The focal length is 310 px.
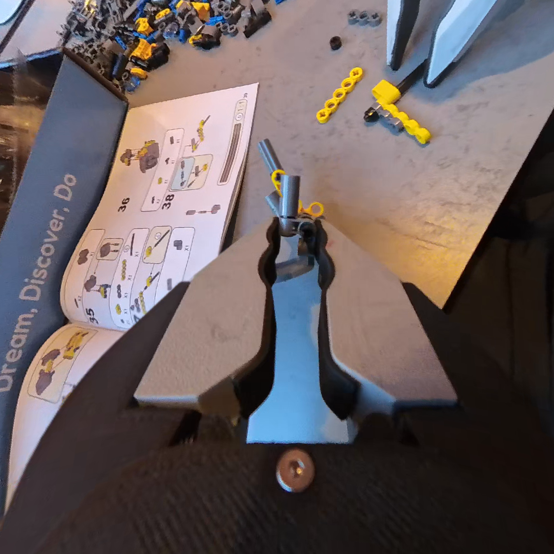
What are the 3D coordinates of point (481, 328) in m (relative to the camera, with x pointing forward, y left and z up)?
(0.227, -0.153, -0.037)

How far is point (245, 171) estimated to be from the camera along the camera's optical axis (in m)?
0.206

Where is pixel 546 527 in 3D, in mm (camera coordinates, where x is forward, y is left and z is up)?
(48, -41, -37)

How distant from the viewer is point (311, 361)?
167 mm

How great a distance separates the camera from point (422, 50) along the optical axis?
0.167 metres

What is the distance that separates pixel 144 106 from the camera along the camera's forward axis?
26.2 cm

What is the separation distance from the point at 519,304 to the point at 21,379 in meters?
0.351

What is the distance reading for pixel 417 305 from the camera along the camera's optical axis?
85 mm

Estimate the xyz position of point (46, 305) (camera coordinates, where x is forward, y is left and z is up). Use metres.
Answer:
(0.235, 0.160, -0.018)

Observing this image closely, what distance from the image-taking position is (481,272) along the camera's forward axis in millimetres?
248

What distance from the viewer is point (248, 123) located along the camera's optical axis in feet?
0.693

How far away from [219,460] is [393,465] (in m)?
0.028

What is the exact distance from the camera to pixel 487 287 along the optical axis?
0.786 ft

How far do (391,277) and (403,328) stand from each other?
21mm

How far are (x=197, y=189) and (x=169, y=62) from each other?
0.457 ft

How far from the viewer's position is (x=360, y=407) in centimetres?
7.1
